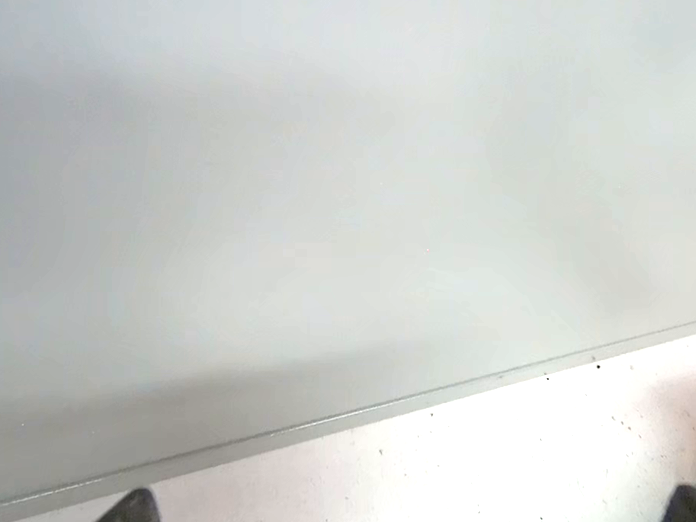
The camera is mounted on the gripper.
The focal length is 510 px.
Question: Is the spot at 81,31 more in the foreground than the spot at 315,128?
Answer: Yes.

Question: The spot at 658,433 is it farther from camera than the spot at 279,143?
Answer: Yes.

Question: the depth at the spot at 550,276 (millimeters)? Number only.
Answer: 194

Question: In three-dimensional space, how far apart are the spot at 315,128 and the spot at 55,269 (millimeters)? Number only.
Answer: 64

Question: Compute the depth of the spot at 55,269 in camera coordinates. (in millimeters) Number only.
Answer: 119

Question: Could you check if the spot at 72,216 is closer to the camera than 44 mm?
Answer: No.

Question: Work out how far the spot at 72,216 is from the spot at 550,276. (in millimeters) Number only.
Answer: 160

